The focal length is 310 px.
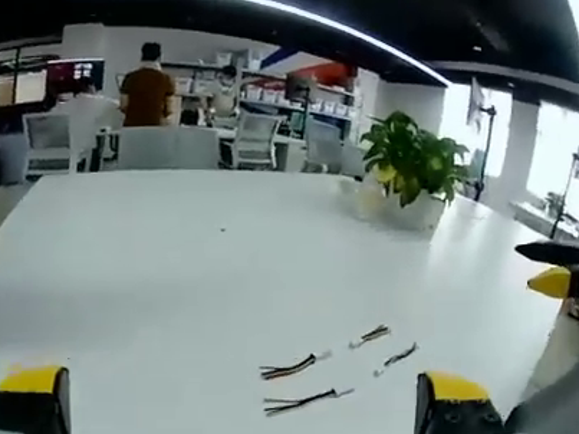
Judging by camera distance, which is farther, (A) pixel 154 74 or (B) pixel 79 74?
(B) pixel 79 74

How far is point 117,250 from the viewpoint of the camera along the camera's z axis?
47.1 cm

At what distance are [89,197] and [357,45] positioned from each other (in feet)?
20.568

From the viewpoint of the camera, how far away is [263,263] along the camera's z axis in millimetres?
529

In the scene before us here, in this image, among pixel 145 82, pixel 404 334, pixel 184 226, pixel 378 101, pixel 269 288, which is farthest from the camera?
pixel 378 101

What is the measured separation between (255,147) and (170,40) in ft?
11.276

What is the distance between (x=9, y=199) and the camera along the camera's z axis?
2349mm

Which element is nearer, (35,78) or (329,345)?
(329,345)

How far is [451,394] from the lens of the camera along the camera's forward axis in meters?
0.080

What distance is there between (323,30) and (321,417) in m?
6.112

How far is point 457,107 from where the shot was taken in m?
5.280

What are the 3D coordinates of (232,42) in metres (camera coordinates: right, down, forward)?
(-0.999, -3.404, 5.118)

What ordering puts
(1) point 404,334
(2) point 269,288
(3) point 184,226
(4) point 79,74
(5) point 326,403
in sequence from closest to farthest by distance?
(5) point 326,403, (1) point 404,334, (2) point 269,288, (3) point 184,226, (4) point 79,74

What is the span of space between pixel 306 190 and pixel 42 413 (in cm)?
108.1

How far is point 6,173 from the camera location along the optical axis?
2.647 metres

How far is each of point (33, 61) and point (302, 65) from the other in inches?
209.75

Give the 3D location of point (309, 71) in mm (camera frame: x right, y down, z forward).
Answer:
(504, -3098, 5945)

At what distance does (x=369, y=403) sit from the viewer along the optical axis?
0.269 metres

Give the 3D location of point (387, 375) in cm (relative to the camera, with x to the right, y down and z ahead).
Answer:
(12.1, 18.3, 31.1)

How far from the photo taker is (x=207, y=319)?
1.173ft

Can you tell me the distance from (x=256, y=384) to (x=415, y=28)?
5340 millimetres

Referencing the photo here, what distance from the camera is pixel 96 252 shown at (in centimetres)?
45.0

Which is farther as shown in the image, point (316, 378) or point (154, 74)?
point (154, 74)
